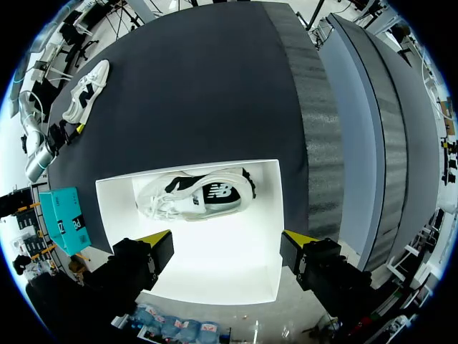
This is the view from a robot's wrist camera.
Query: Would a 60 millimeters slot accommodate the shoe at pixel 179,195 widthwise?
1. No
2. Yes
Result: 1.
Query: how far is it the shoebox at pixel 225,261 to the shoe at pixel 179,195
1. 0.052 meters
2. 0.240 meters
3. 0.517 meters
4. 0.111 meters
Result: 2.
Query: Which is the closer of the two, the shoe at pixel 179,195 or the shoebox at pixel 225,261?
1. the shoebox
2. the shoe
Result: 2.
